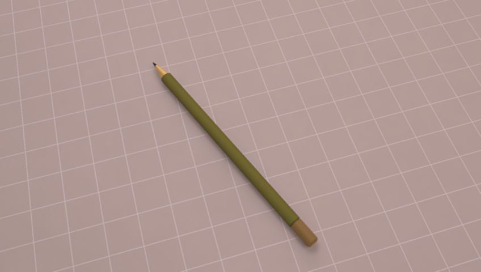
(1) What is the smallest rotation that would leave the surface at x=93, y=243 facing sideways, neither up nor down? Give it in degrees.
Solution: 90 deg
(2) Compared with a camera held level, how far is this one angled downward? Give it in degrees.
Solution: 62 deg
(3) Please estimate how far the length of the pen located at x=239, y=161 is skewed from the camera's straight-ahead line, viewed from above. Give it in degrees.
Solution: 39 deg
